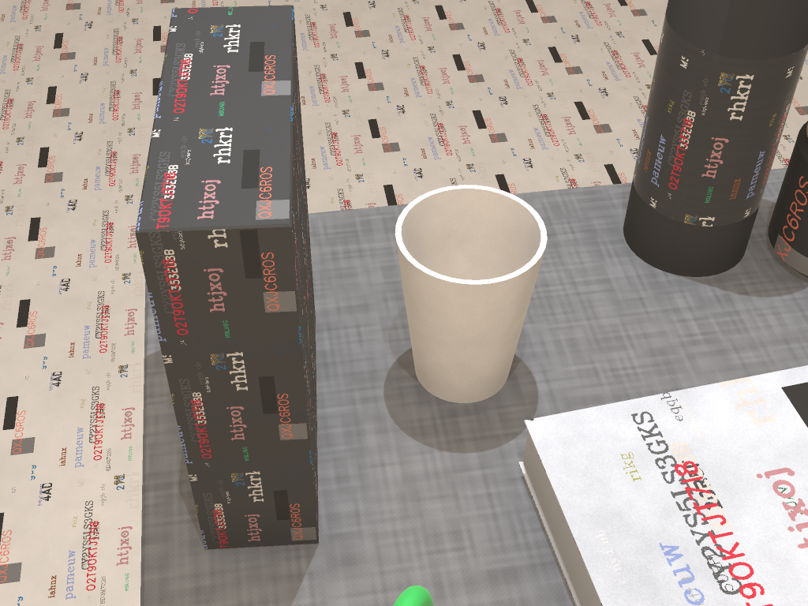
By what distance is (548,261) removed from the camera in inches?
25.83

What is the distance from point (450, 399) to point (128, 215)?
1200 mm

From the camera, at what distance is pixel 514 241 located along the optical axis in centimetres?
55.5

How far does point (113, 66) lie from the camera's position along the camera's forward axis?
6.457ft

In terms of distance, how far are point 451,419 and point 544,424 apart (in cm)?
6.3

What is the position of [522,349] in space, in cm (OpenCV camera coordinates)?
(6.7, 2.6, 60.4)

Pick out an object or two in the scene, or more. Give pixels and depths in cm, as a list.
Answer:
- cup (465, 312): 51.5 cm

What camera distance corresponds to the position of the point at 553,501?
1.657 feet

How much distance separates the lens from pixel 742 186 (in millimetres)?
602

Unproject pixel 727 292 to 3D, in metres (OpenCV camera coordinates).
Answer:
(0.191, -0.006, 0.638)

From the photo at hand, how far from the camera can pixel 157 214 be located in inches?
14.81

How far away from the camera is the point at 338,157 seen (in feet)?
5.84

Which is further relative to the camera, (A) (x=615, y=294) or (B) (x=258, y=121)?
(A) (x=615, y=294)

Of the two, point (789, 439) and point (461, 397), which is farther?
point (461, 397)

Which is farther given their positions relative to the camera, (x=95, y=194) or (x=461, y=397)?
(x=95, y=194)

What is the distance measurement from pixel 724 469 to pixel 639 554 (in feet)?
0.21

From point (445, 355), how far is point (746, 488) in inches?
6.17

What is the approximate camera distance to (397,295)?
24.96 inches
